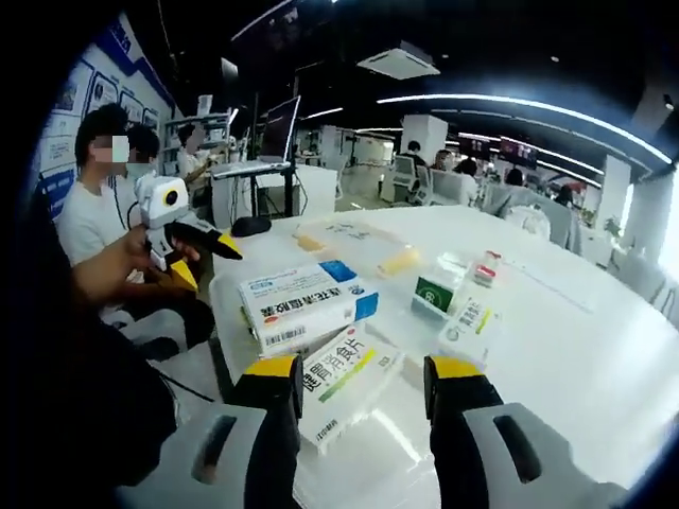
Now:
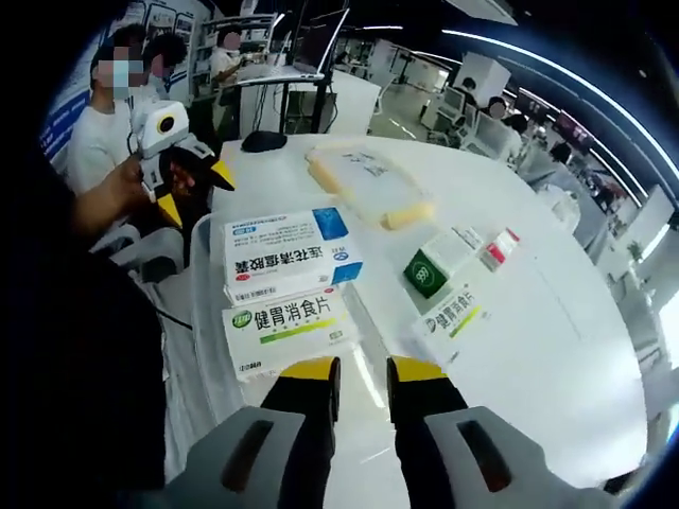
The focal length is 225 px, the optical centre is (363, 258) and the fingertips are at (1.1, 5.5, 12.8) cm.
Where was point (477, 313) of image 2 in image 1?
[489, 315]
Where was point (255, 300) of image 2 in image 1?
[286, 345]
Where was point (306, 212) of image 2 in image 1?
[313, 266]
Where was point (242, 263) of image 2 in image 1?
[267, 309]
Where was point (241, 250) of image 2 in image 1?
[263, 300]
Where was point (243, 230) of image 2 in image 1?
[260, 285]
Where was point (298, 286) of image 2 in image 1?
[326, 324]
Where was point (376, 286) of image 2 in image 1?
[392, 321]
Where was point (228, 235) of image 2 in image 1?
[246, 291]
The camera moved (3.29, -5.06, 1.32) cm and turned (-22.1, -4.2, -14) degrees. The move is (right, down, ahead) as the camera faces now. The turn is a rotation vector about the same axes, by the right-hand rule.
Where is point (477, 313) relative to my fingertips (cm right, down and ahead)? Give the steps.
Same point in image 1: (489, 315)
Lens distortion: too large to triangulate
Depth ≈ 23.8 cm
Right of the camera ≈ 13.5 cm
Down from the camera ≈ 6.5 cm
From the fingertips = (right, down, depth) − fingertips = (13.5, 6.5, 23.8) − (1.1, 5.5, 12.8) = (12.4, 1.0, 11.0) cm
Between the fingers? no
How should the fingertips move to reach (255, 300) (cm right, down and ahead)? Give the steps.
Same point in image 1: (286, 345)
Lens distortion: small
Without the rotation = (286, 345) rotated by (22.1, 4.2, 14) degrees = (300, 237)
Disparity in y = 237 − 300 = -63 px
Pixels from centre = 237 − 258 = -21 px
Depth = (focal length × move down − pixels from centre × move ahead) ÷ disparity = (225 × (-5.06) − (-21) × 1.32) ÷ (-63) = (-1138.5 − (-27.72)) ÷ (-63) = -1110.78 ÷ (-63) = 17.6 cm
Right of the camera ≈ -9.4 cm
Down from the camera ≈ 3.6 cm
From the fingertips = (right, down, depth) − fingertips = (-9.4, 3.6, 17.6) − (1.1, 5.5, 12.8) = (-10.5, -1.9, 4.8) cm
Between the fingers? no
